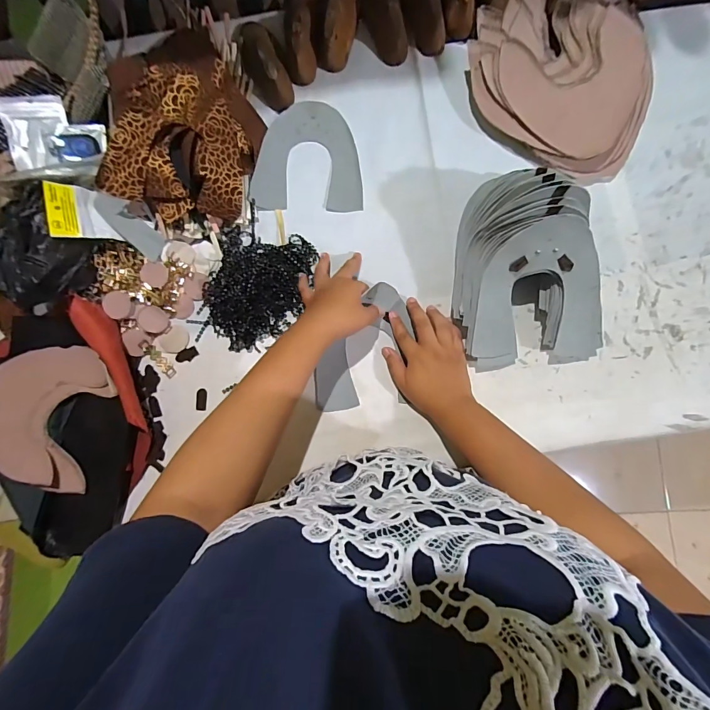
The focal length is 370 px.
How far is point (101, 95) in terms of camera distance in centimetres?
46.2

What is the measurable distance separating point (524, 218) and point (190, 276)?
1.346 ft

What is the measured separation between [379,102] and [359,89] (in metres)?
0.037

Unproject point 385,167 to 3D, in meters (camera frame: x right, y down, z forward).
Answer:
(0.042, -0.258, 0.513)

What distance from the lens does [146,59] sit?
454 millimetres

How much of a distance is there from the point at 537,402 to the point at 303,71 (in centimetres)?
54.2

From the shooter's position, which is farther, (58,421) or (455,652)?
(58,421)

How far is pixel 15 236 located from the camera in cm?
43.3

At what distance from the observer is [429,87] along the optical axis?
52.3 cm

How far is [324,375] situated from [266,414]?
0.508 feet

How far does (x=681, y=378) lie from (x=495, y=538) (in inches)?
16.88

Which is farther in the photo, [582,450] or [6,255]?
[582,450]

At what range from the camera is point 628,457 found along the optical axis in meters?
1.188

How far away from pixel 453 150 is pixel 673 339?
0.376 meters

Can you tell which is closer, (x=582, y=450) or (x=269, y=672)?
(x=269, y=672)

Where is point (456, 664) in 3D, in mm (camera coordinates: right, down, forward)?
(39, 119, 143)

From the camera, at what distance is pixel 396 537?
19.3 centimetres

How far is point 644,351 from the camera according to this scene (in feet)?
1.527

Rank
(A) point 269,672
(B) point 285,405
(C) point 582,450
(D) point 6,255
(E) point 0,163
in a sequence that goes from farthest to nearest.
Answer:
(C) point 582,450 → (E) point 0,163 → (D) point 6,255 → (B) point 285,405 → (A) point 269,672

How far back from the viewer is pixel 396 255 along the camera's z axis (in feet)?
1.646

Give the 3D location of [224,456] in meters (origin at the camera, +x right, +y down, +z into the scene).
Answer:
(-0.105, 0.082, 0.298)

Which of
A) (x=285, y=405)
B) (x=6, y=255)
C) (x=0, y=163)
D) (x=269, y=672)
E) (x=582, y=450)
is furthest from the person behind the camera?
(x=582, y=450)

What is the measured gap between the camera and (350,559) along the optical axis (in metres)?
0.178
